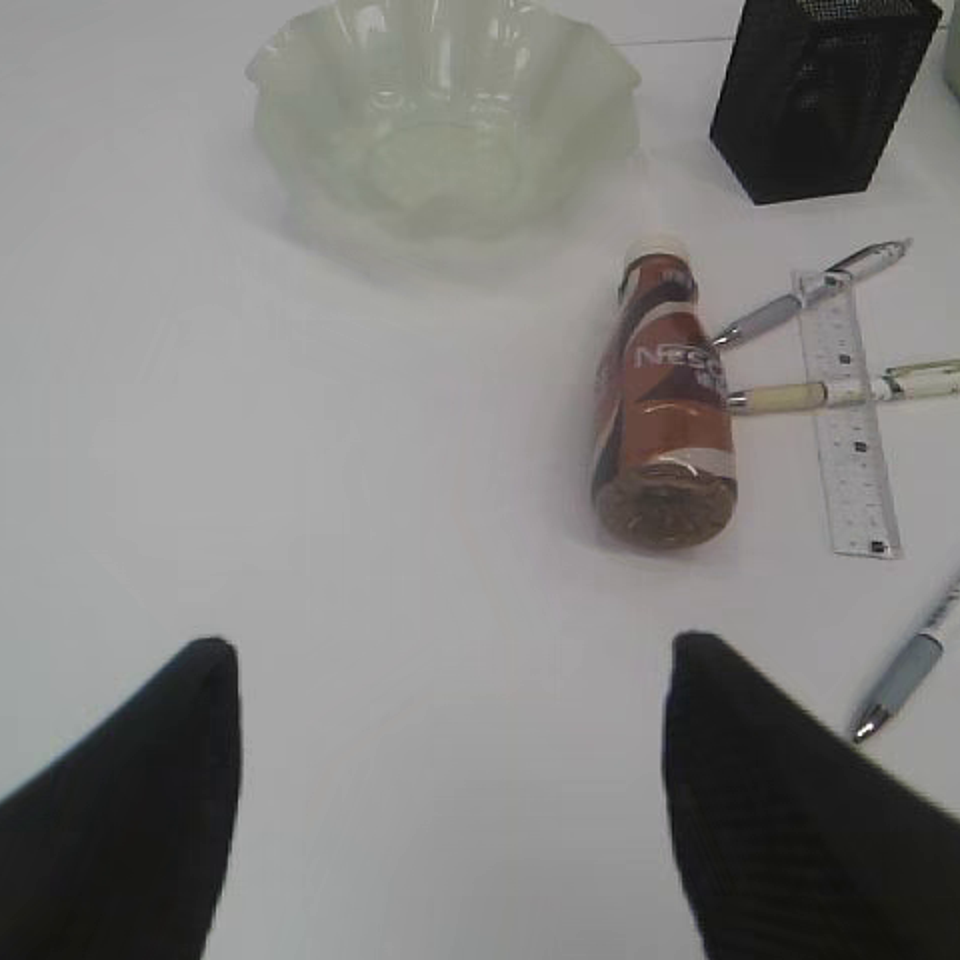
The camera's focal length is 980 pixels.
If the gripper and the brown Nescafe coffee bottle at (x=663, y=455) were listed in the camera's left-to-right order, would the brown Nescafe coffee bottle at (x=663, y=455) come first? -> no
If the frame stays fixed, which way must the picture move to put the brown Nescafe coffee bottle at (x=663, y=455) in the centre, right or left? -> left
